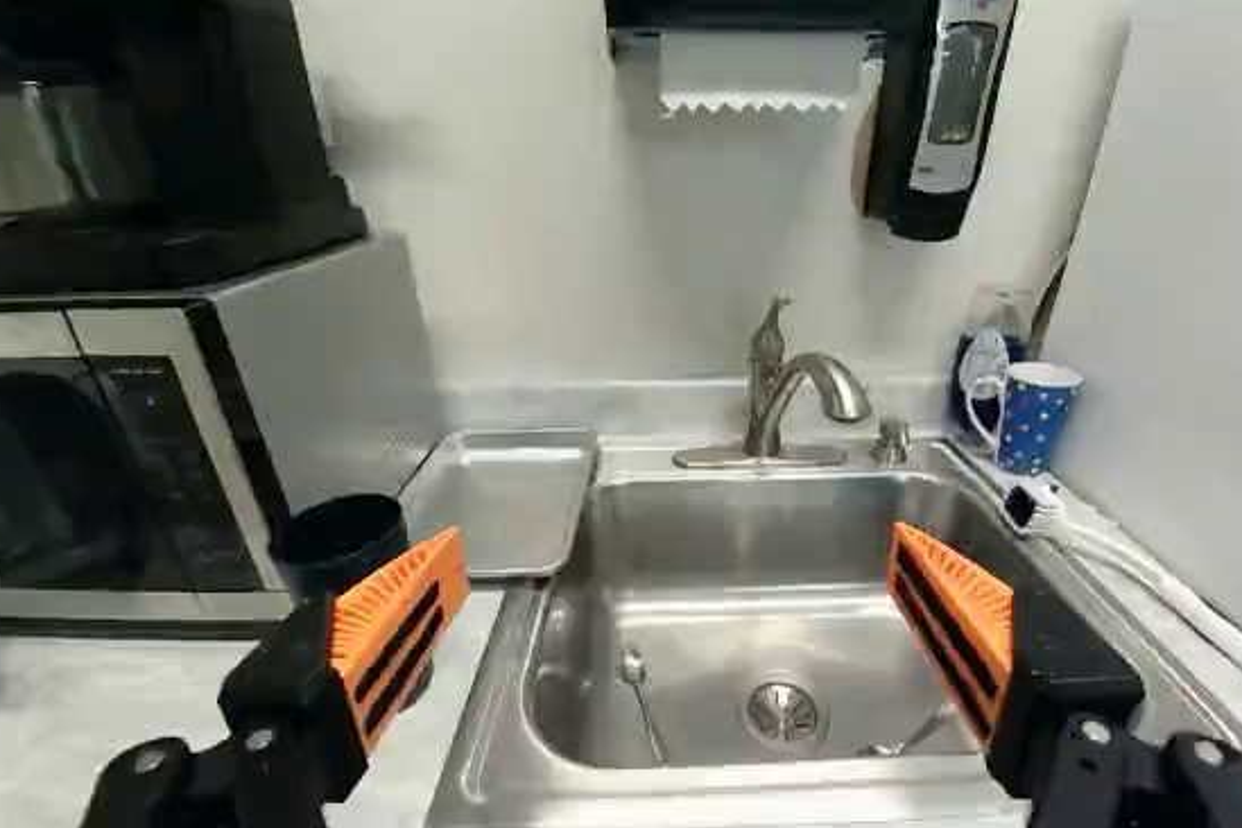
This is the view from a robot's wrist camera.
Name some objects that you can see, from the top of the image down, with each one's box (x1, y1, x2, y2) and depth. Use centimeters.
brushed metal faucet: [674, 296, 873, 468], 70.7 cm
blue polka dot mug: [966, 362, 1084, 475], 70.8 cm
metal tray: [400, 430, 597, 579], 72.2 cm
black cup: [271, 493, 409, 600], 43.1 cm
metal spoon: [615, 645, 667, 767], 71.2 cm

